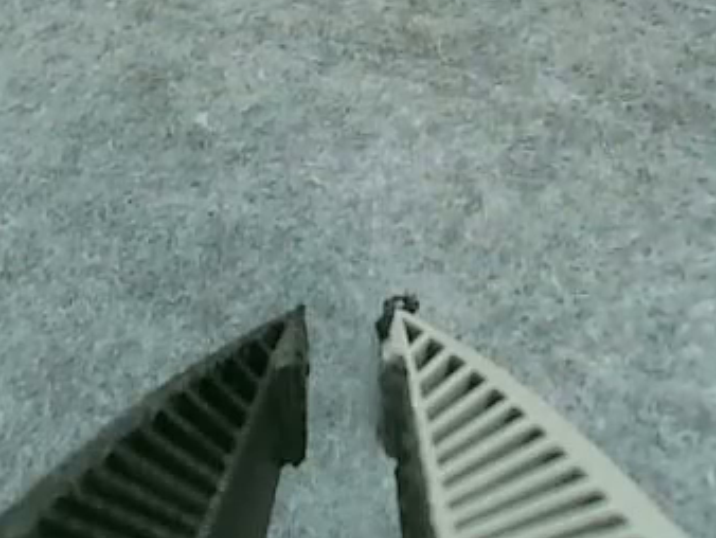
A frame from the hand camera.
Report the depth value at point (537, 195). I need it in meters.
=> 0.206m
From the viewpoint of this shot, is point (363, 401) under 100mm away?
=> No
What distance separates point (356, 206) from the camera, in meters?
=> 0.215m
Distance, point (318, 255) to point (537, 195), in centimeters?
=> 4.9cm
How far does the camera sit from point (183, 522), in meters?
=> 0.096m
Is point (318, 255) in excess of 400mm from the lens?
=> No
